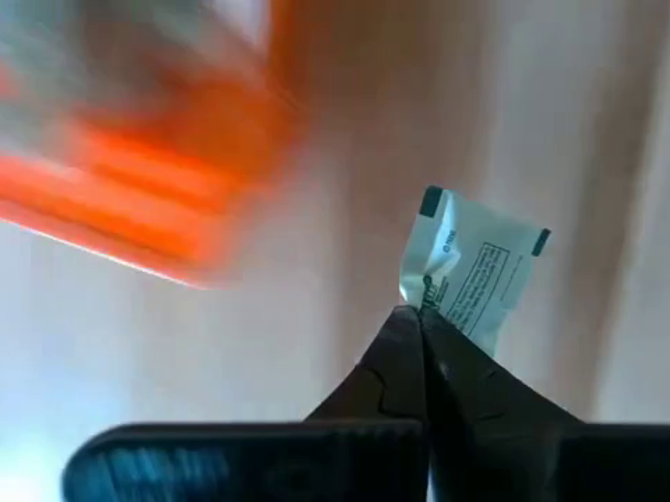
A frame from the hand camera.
### For this image, is point (578,286) less than 6 centimetres away from the camera?
no

### Work out which of point (610,325) and point (237,402) is closer to the camera.
point (610,325)

### Tell me the distance between the camera and point (229,45). Answer in cm. Just the number.
14.0

